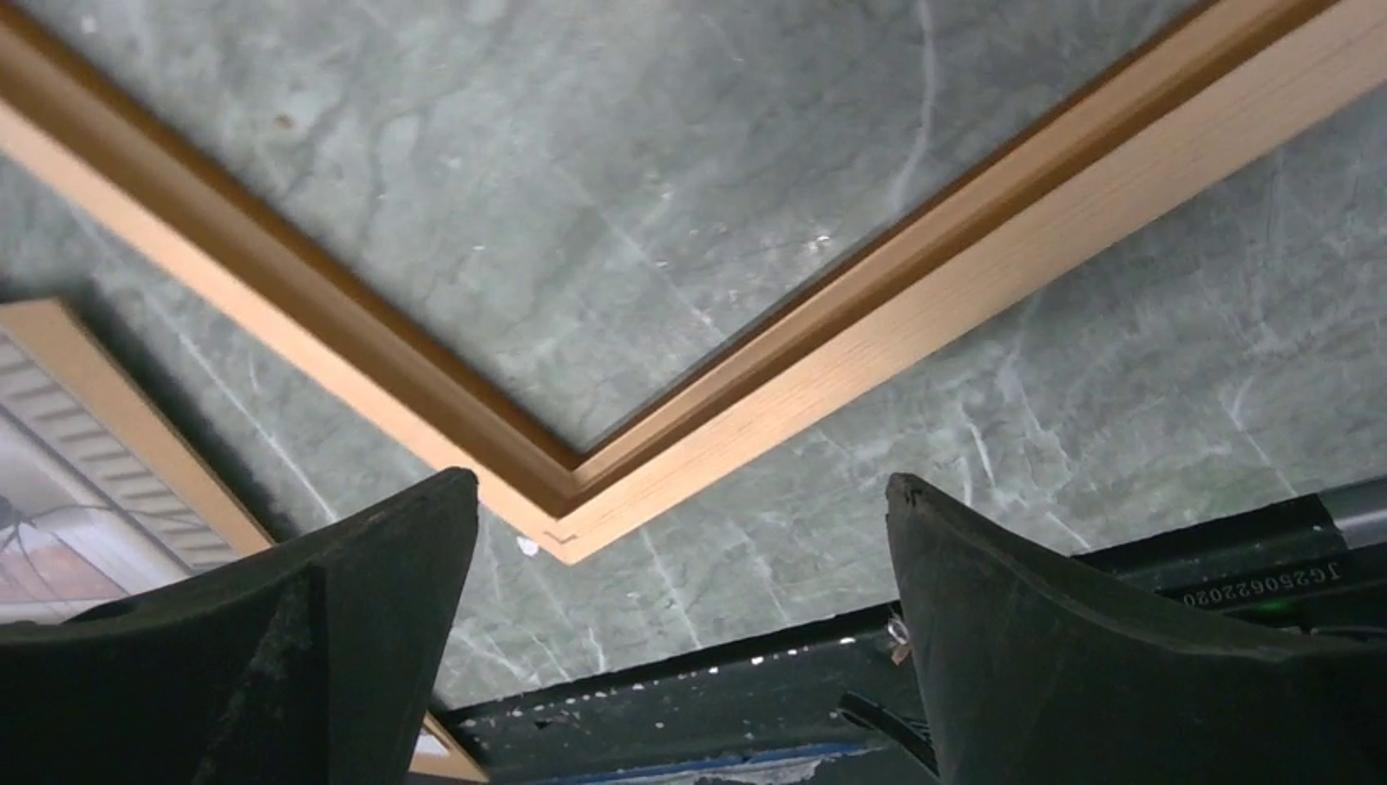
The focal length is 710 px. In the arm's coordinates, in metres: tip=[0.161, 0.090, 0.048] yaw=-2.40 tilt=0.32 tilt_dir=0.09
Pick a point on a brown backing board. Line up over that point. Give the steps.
Brown backing board: at (1258, 64)
Going straight down, the gripper lands at: (710, 401)
Error right in the image ≈ 0.084 m
Error up in the image ≈ 0.079 m
Image right, in the arm's axes = (cos(yaw), sin(yaw)) = (cos(-2.40), sin(-2.40)) = (-0.737, -0.675)
Image up, in the arm's axes = (-sin(yaw), cos(yaw)) = (0.675, -0.737)
Move = error right × image right + error up × image up = 0.084 × (-0.737, -0.675) + 0.079 × (0.675, -0.737) = (-0.009, -0.115) m
Goal = tip + move = (0.161, 0.090) + (-0.009, -0.115) = (0.152, -0.025) m
Length of the move = √((-0.009)² + (-0.115)²) = 0.115 m
Lined up already (within 0.02 m)? 0.115 ≥ 0.02, so no
